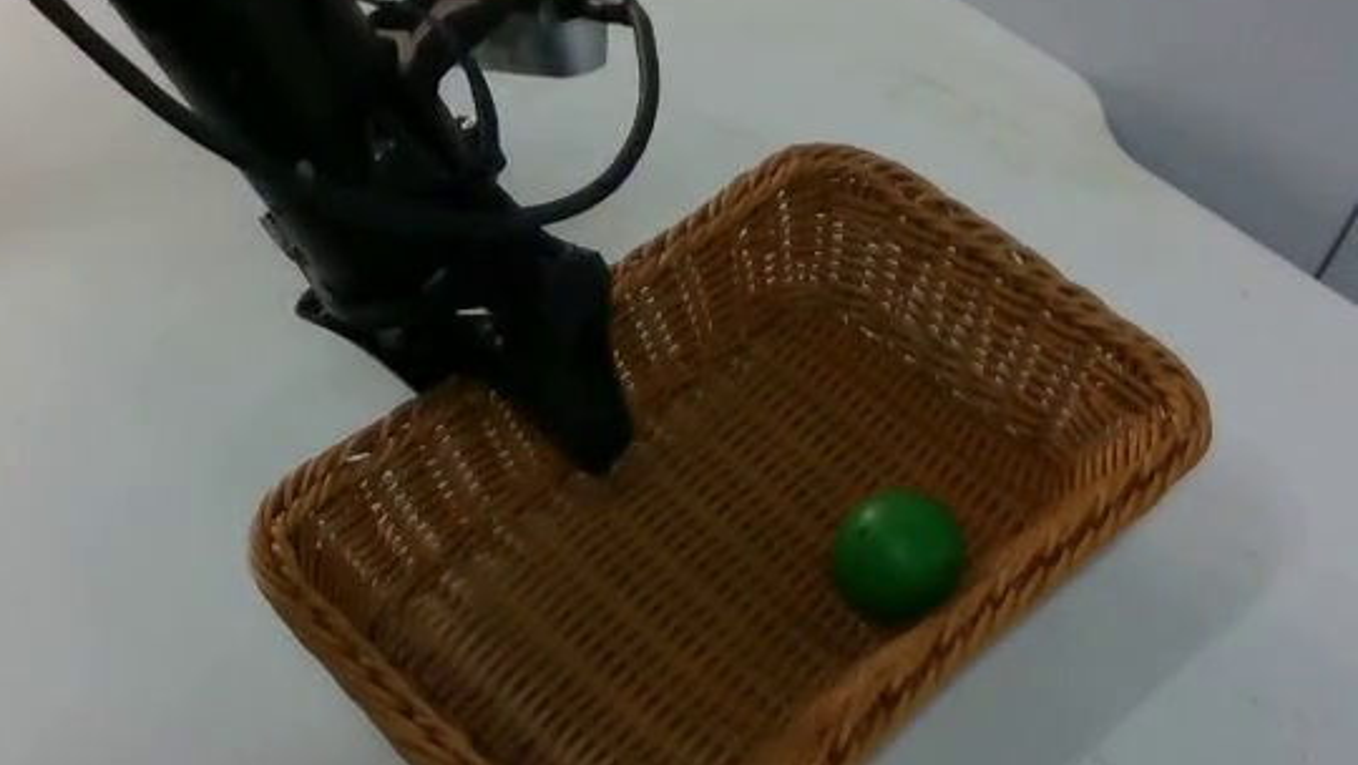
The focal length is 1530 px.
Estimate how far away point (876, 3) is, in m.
0.751
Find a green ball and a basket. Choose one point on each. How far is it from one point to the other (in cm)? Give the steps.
Green ball: at (896, 549), depth ≈ 50.3 cm
Basket: at (622, 665), depth ≈ 52.4 cm
Difference across the image ≈ 9.7 cm
Depth difference = 52.4 − 50.3 = 2.1 cm
Distance = √(difference across the image² + depth difference²) = √(9.7² + 2.1²) = 9.9 cm
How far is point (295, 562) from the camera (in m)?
0.476
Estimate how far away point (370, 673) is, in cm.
45.6
